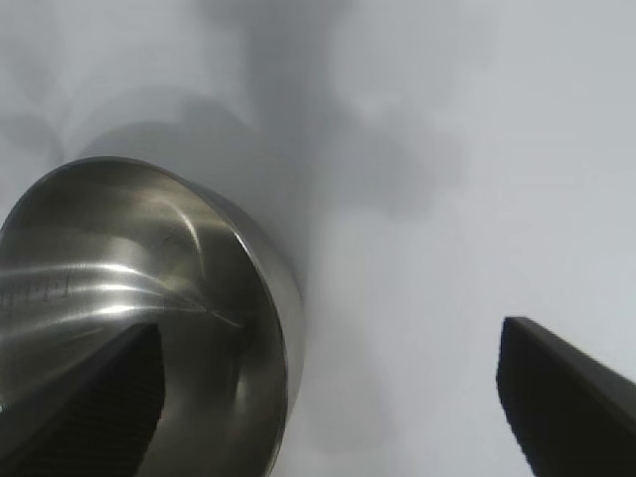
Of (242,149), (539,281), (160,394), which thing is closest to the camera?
(160,394)

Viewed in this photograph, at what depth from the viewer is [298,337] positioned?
0.27 metres

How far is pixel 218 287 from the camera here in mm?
337

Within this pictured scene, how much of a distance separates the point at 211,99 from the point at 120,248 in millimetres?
115

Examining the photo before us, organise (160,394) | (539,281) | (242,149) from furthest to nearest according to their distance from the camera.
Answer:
(242,149)
(539,281)
(160,394)

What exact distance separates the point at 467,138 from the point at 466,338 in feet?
0.37

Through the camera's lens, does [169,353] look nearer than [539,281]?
No

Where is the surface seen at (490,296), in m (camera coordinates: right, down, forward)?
(0.095, 0.039, 0.288)

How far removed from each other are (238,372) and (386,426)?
0.10 meters

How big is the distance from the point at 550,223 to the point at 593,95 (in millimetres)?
70

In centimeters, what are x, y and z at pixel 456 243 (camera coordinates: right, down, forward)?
(7.8, 0.9, 29.3)

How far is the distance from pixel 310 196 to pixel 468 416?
0.521 feet

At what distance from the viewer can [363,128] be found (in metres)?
0.31

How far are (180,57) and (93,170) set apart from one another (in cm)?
11.5

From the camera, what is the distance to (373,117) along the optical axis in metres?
0.31

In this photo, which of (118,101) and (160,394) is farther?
(118,101)

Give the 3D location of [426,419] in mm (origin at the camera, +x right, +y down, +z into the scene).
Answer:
(62, 113, 300)

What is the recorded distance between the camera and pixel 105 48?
1.201ft

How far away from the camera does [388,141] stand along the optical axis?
11.96 inches

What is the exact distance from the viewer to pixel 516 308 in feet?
0.93

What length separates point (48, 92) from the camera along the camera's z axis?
383 mm

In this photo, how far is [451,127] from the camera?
0.29 metres
